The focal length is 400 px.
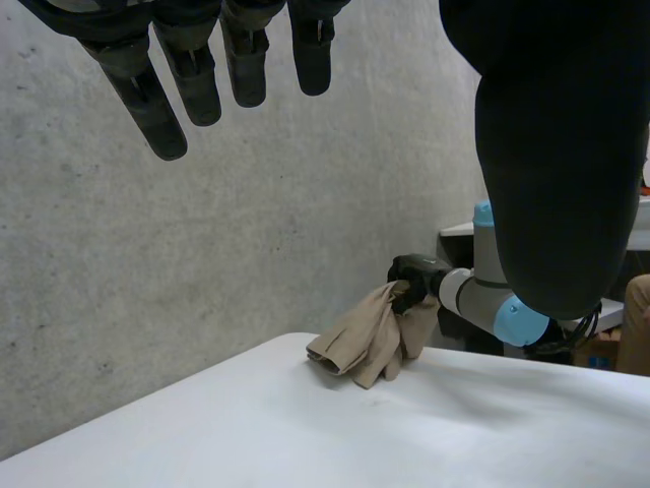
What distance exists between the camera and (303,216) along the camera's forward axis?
105.4 centimetres

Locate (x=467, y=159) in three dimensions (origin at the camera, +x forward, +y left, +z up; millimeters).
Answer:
(2096, -747, 466)

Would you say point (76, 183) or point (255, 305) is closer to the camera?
point (76, 183)

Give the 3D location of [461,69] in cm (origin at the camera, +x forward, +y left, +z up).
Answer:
(205.0, -70.1, 92.0)

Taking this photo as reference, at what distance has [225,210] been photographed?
0.858 m

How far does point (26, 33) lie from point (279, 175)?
0.539 meters

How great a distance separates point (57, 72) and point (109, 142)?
12.0 cm

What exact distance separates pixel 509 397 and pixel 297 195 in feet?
2.237

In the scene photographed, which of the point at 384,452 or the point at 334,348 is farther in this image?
the point at 334,348

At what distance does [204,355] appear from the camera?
807 millimetres

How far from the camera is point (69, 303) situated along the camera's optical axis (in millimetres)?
616

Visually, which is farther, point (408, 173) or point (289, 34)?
point (408, 173)

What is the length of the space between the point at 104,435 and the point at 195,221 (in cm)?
40.0

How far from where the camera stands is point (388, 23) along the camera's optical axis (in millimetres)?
1442

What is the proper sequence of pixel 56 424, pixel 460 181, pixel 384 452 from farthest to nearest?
pixel 460 181 > pixel 56 424 > pixel 384 452

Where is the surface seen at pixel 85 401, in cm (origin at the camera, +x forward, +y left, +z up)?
(63.1, 38.3, -24.5)

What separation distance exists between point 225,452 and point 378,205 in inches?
39.22

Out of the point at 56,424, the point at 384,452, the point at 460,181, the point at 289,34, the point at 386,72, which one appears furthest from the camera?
the point at 460,181

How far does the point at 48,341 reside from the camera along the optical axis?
0.593 metres

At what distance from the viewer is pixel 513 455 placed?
42.8cm

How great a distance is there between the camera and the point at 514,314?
18.79 inches

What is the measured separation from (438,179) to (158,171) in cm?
131.8

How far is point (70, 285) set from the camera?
0.618 metres
